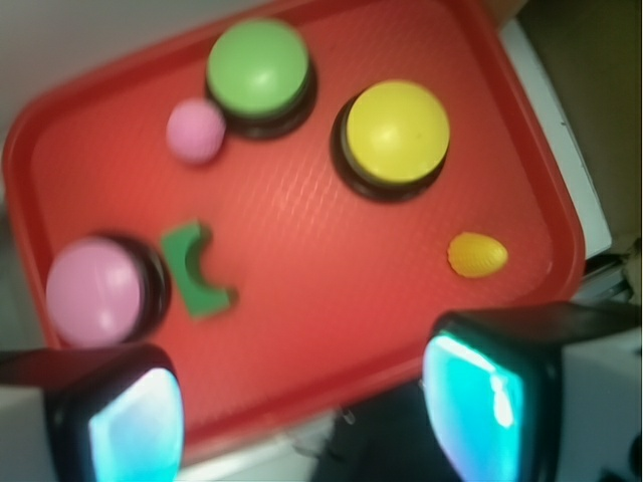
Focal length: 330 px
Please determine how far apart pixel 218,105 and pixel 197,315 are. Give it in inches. About 5.9in apart.
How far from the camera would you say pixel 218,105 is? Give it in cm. Estimated at 23.6cm.
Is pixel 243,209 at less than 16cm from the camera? nope
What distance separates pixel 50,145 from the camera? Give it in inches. Approximately 10.1in.
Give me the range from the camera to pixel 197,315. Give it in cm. Close to 21.8cm.
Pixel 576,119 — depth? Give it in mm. Depth: 273mm.
